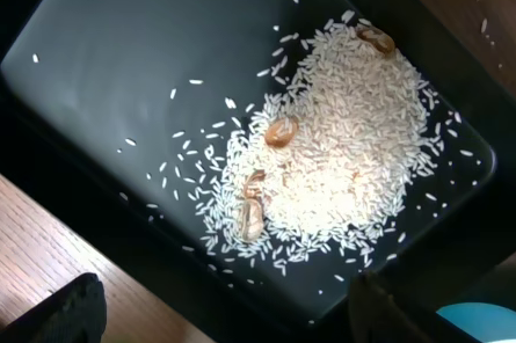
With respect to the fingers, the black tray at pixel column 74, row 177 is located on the left.
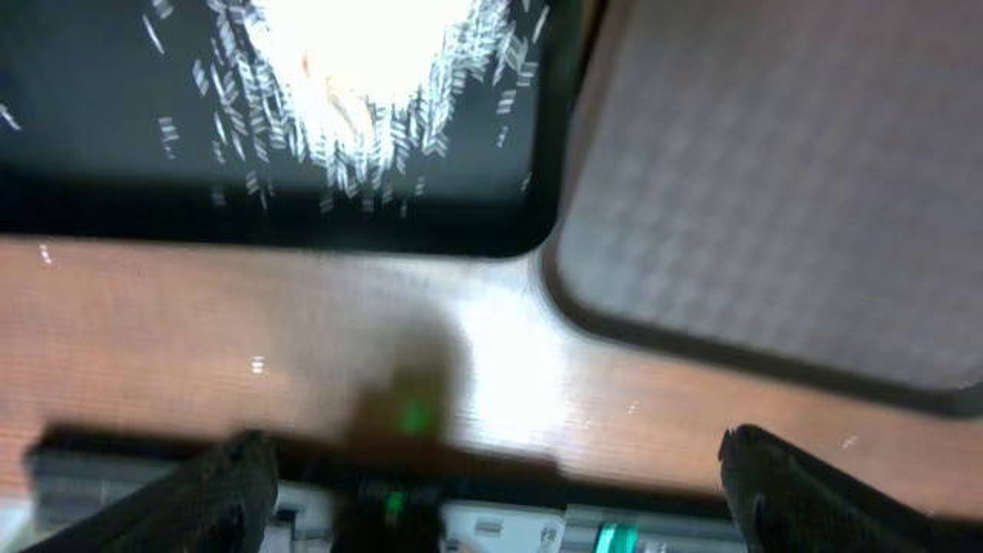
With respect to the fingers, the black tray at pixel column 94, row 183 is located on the left.
